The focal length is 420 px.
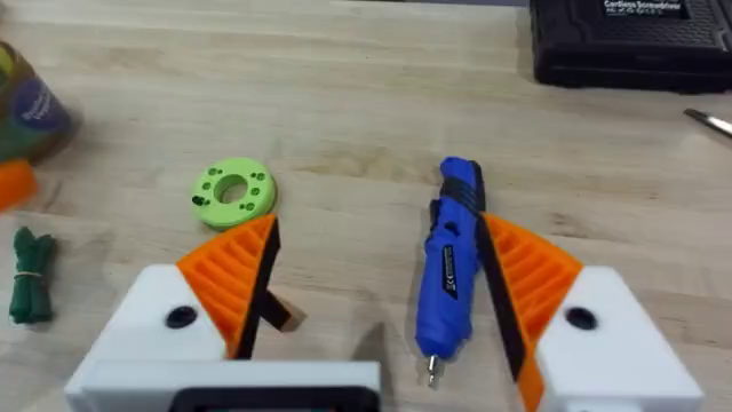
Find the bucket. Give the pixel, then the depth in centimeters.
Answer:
(23, 103), 47.8 centimeters

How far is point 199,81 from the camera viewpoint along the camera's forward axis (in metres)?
0.57

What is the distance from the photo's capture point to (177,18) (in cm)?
64.4

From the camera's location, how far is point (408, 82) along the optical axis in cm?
54.4

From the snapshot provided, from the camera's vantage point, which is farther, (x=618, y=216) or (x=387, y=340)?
(x=618, y=216)

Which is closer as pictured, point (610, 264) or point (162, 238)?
point (610, 264)

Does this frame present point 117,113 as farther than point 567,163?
Yes

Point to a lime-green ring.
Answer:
(235, 188)

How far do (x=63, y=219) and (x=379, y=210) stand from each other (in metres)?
0.36

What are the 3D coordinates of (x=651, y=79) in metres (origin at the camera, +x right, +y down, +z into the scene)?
(0.330, -0.142, 0.491)

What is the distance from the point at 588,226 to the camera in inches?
16.92

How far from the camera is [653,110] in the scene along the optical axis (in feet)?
1.62

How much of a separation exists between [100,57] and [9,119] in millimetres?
187

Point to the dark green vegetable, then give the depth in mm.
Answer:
[32, 275], 425 mm

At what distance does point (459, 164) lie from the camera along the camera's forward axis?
43.6cm

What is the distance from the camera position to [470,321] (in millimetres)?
392

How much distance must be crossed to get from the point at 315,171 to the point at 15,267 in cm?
34.0

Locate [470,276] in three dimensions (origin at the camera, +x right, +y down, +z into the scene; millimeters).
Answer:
(90, 69, 380)

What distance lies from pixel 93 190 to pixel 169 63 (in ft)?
0.70

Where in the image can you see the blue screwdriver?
(451, 263)

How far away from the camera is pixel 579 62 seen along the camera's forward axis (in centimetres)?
48.6
